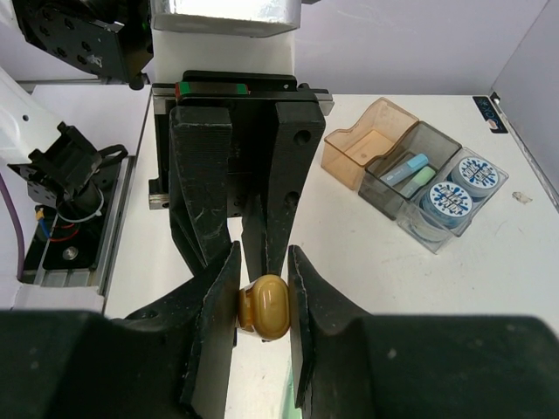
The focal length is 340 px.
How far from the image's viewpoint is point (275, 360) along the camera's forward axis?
40.7cm

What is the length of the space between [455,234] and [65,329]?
19.87 inches

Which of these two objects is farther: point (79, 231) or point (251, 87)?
point (79, 231)

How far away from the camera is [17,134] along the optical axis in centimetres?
34.8

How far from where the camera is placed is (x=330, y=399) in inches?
2.19

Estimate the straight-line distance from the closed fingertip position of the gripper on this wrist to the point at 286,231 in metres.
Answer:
0.015

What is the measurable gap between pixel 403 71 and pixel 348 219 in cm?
39.5

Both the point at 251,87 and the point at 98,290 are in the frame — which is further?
the point at 98,290

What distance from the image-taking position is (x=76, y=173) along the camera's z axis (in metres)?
0.412

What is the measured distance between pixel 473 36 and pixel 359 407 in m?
0.800

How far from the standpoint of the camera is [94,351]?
0.036 meters

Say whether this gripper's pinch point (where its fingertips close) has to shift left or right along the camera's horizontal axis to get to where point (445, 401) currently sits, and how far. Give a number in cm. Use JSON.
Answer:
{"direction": "right", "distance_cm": 2.1}

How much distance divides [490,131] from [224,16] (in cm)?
66.5

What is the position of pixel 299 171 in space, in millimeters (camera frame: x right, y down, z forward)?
(8, -18, 145)

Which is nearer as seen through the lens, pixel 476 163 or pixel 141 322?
pixel 141 322

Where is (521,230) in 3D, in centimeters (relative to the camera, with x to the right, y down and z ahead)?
(36.7, 2.3, 51.3)

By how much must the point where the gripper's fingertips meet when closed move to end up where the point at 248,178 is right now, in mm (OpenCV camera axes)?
(-8, -33, 8)

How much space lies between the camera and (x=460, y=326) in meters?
0.033

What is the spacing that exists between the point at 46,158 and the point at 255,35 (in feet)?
1.183

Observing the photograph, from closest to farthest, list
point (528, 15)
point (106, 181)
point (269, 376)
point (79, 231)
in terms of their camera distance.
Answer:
point (269, 376)
point (79, 231)
point (106, 181)
point (528, 15)

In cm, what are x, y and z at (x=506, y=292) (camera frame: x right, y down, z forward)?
(30.8, 10.6, 46.0)

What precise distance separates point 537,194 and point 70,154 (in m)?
0.685

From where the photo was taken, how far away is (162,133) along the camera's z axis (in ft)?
0.443

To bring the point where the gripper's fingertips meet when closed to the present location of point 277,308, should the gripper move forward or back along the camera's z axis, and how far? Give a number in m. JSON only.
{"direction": "back", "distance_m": 0.036}

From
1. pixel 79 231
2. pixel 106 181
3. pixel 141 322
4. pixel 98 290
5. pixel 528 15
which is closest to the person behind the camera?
pixel 141 322

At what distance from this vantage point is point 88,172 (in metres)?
0.430

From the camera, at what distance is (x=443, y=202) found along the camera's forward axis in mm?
452
